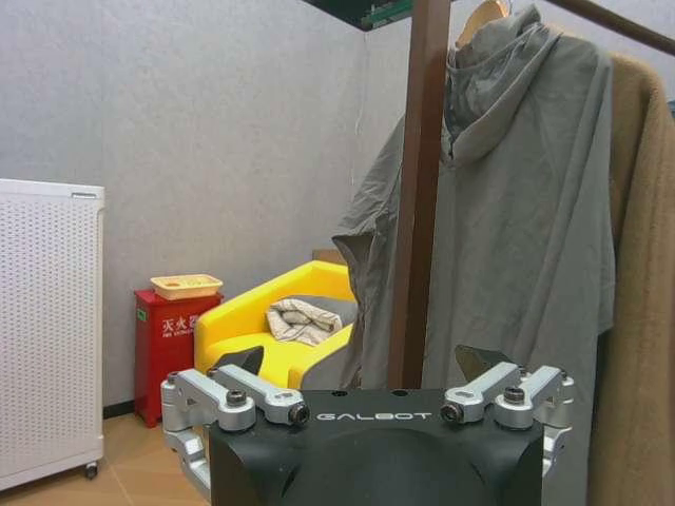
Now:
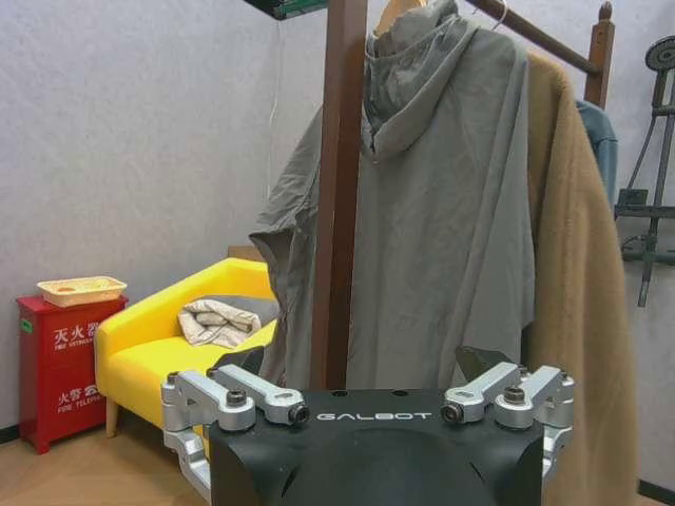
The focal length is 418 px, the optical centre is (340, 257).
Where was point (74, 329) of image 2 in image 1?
[178, 320]
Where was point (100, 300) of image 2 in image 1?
[200, 296]
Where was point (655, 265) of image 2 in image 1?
out of view
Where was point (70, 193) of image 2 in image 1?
[178, 199]
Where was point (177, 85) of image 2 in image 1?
[271, 100]
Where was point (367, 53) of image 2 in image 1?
[448, 64]
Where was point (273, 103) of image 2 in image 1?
[359, 112]
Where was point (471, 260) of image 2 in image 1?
[546, 264]
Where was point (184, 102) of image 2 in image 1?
[276, 115]
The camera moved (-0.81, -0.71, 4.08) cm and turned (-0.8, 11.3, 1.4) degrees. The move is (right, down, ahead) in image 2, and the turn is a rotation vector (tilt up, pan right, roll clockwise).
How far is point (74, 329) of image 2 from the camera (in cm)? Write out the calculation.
Same point in image 1: (178, 320)
Lens distortion: small
Corrected for the turn = (178, 320) rotated by (0.8, -11.3, -1.4) degrees = (76, 326)
Parallax in y = 326 − 329 = -3 px, too small to triangulate
Depth by eye ≈ 162.0 cm
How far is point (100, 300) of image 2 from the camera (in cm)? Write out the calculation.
Same point in image 1: (200, 296)
Lens distortion: small
Corrected for the turn = (200, 296) rotated by (0.8, -11.3, -1.4) degrees = (102, 298)
Parallax in x = 102 − 100 = 2 px, too small to triangulate
Depth by eye ≈ 169.4 cm
